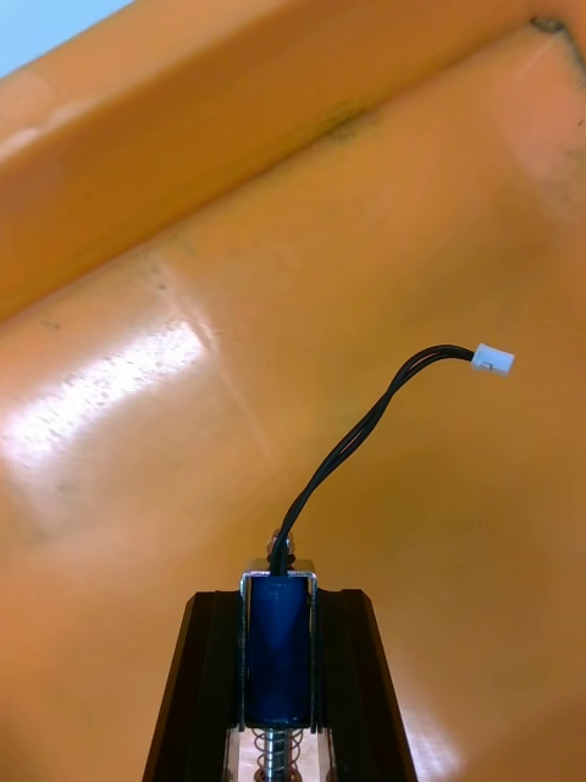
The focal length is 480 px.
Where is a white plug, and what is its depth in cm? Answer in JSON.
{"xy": [493, 359], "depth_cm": 16.0}
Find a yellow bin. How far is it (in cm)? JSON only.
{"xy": [366, 219], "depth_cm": 15.9}
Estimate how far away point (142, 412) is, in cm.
16.2
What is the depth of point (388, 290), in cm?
16.0
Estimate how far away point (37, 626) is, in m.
0.166
